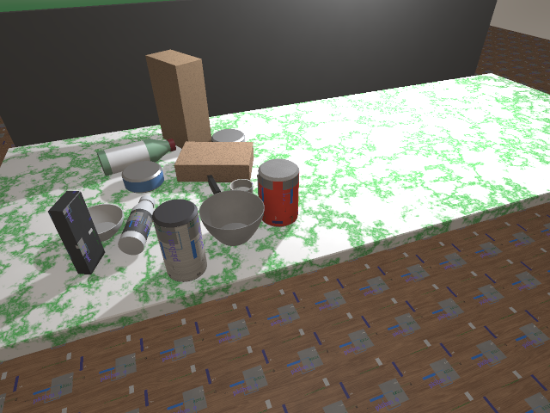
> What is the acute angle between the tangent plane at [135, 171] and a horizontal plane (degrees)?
0 degrees
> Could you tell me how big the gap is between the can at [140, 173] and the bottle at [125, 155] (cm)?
1.6 cm
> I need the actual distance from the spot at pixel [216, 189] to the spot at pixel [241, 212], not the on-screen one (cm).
9.1 cm
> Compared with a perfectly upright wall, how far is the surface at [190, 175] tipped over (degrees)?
0 degrees
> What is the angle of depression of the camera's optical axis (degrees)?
37 degrees
